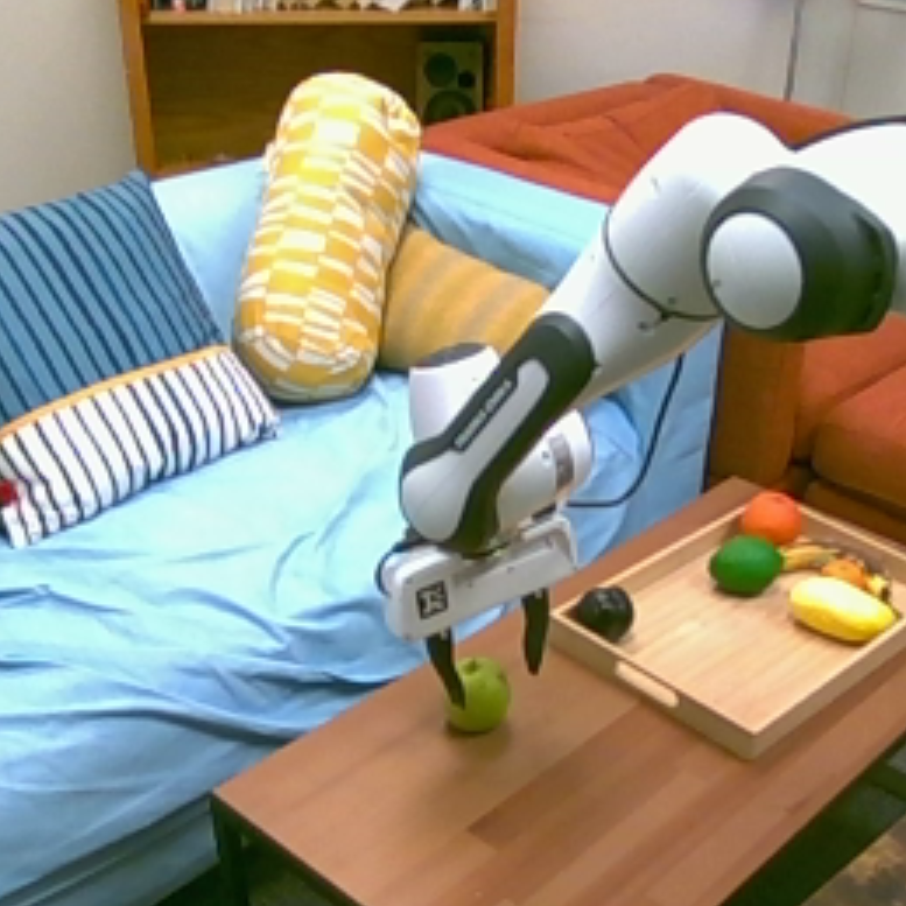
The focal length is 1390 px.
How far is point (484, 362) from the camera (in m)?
1.21
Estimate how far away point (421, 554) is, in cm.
128.9
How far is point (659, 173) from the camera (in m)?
0.94
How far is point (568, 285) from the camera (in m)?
1.01
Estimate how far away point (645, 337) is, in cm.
99.3
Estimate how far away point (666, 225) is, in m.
0.93
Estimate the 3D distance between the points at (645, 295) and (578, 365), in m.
0.07
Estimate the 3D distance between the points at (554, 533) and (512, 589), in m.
0.07
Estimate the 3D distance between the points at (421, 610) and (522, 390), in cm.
31.8
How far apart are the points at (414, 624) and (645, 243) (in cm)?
46.6
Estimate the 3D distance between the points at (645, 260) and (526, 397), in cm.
13.7
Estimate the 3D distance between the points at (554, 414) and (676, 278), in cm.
13.9
